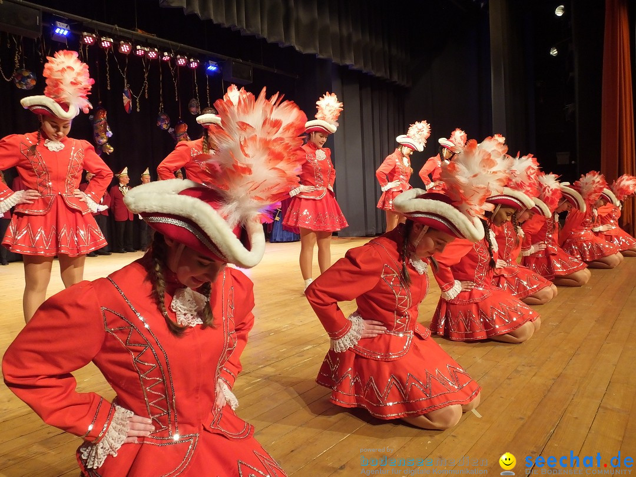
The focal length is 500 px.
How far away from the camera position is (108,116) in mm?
7980

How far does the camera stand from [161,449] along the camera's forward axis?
114cm

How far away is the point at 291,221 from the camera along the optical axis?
13.9 ft

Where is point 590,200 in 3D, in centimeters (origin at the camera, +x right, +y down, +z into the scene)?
(293, -41, 533)

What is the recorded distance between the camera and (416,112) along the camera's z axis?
11023mm

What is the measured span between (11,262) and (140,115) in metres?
3.08

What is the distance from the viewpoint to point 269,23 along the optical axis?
6.59 metres

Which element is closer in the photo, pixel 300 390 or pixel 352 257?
pixel 352 257

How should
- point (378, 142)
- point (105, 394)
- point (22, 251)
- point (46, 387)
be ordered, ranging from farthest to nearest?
point (378, 142) → point (22, 251) → point (105, 394) → point (46, 387)

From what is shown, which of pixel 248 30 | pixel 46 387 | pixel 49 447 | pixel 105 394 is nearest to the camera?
pixel 46 387

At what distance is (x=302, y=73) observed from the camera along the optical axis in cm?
955

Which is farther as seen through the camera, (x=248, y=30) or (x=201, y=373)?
(x=248, y=30)

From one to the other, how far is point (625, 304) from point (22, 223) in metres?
4.21

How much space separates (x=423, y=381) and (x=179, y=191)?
1246 mm

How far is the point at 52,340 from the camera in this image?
1045 mm

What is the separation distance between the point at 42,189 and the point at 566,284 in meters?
4.33

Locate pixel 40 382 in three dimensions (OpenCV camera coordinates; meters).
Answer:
(-0.58, 0.30, 1.04)

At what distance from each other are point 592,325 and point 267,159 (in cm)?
302

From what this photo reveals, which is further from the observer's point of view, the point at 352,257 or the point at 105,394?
the point at 105,394

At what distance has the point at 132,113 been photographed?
8.30 meters

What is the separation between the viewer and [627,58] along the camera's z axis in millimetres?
7934

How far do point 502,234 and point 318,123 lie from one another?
181 cm

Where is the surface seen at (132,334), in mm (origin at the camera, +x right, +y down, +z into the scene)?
(-416, 216, 1112)
